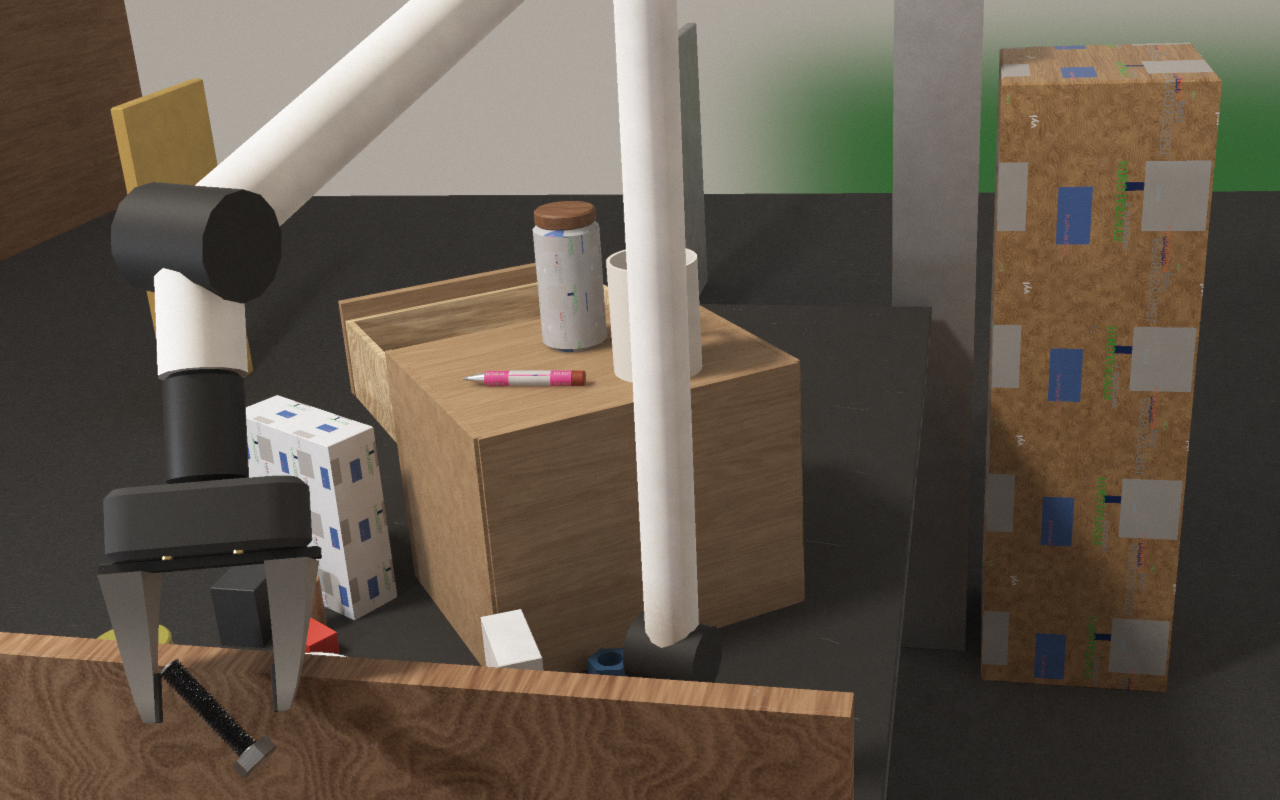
Q: Range to the spot at (90, 752)?
(1) 0.77 m
(2) 0.39 m
A: 1
Q: Range to the spot at (1177, 147)?
(1) 3.73 m
(2) 0.66 m
(3) 1.18 m
(4) 2.10 m
A: 4
Q: Range to the bolt at (219, 719)?
(1) 0.41 m
(2) 0.70 m
(3) 0.24 m
A: 2
